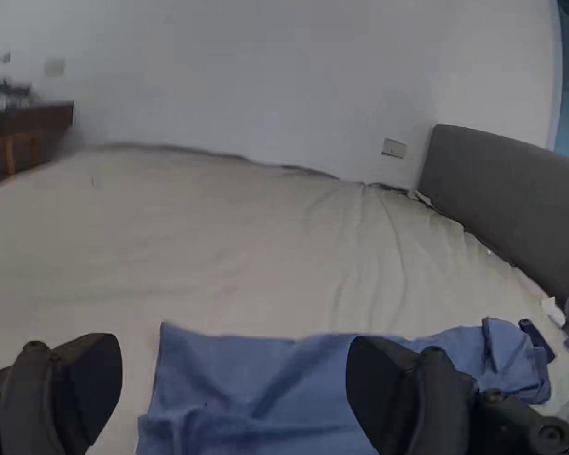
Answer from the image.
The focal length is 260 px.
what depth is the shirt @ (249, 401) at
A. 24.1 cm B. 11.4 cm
A
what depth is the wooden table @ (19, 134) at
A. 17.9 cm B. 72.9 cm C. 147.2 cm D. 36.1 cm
B
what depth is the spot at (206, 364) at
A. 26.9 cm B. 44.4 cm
A
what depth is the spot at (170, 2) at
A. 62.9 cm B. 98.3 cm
B
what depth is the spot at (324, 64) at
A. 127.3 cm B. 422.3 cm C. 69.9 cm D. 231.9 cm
A
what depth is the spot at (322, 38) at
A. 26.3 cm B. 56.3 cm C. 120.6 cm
C
